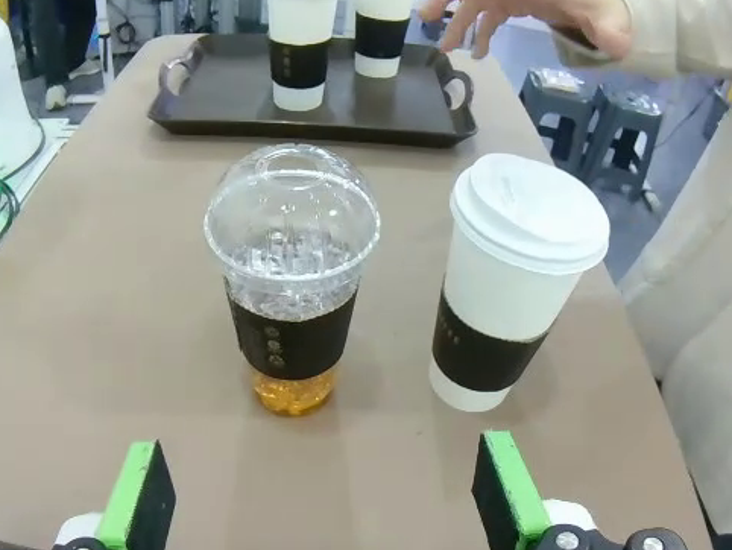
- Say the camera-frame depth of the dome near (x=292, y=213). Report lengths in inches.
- Looks like 9.8 in.
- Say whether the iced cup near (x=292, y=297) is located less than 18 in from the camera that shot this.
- yes
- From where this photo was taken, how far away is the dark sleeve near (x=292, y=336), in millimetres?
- Roughly 284 mm from the viewpoint.
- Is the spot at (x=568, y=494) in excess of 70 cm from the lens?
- no
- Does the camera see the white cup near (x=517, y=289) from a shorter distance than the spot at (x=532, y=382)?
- yes
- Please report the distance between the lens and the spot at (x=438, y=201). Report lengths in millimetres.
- 552 mm.
